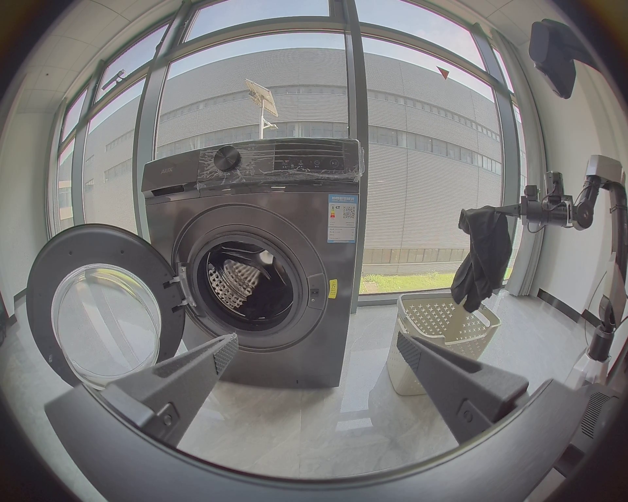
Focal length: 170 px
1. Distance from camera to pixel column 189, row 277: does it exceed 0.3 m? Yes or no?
Yes.
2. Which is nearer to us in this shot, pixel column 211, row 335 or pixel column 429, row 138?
Pixel column 211, row 335.
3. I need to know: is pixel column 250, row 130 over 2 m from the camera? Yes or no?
No.
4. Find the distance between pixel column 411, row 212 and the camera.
Approximately 0.983 m.
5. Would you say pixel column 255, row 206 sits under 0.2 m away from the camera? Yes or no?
No.
